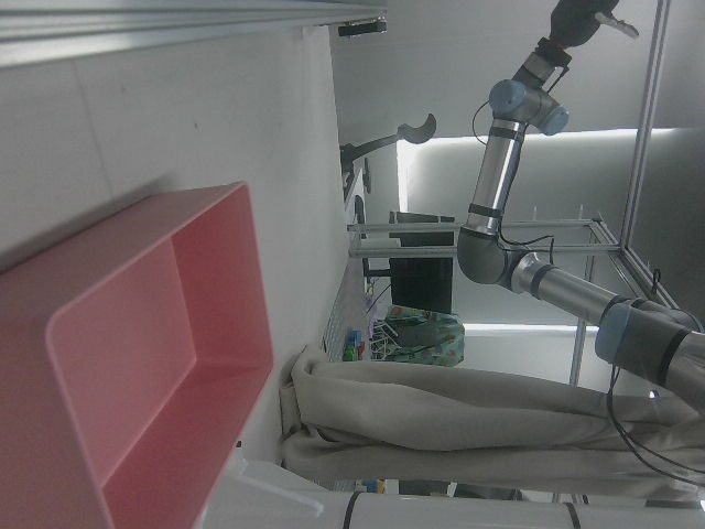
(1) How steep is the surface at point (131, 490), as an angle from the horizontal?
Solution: approx. 87°
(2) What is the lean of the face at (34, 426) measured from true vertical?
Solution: approx. 4°
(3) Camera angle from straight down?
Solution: approx. 81°
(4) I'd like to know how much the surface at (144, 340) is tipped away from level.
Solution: approx. 0°
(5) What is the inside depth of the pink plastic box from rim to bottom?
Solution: approx. 10.1 cm
